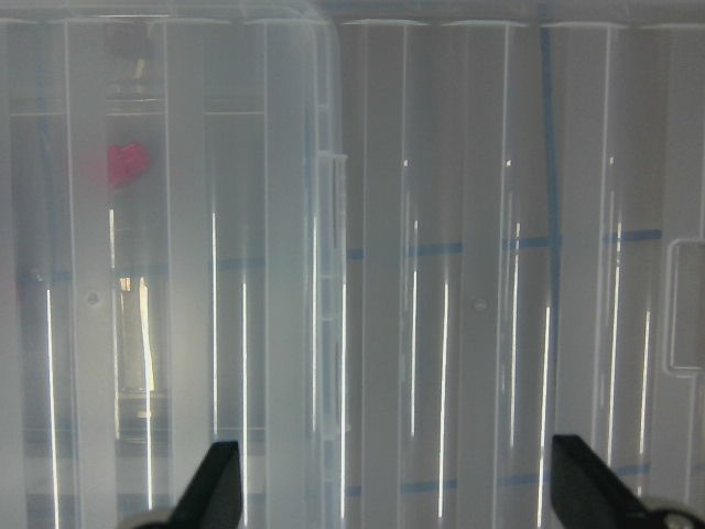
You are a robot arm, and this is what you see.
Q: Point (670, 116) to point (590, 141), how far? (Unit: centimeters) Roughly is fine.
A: ~5 cm
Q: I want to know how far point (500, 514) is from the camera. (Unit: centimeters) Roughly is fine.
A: ~33 cm
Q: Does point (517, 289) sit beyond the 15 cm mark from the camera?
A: yes
